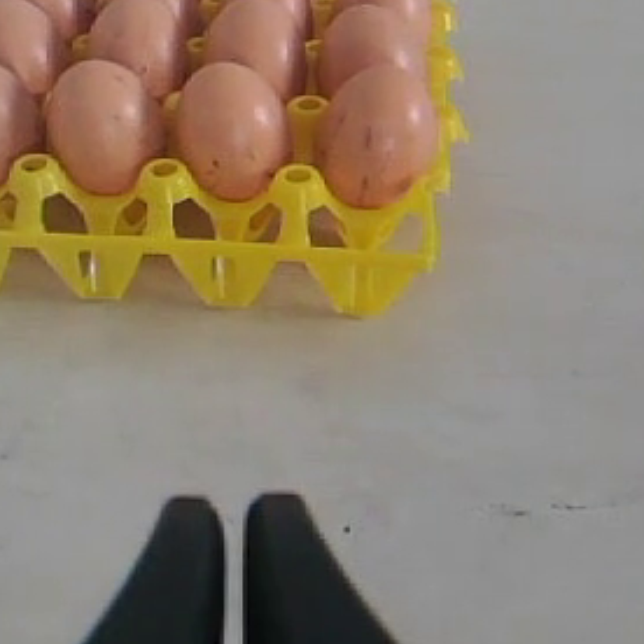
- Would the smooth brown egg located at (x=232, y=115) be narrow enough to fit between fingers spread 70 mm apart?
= Yes.
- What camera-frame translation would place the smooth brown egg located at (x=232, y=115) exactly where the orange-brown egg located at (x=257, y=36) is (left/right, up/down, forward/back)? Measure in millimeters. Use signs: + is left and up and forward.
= [-10, 34, 27]
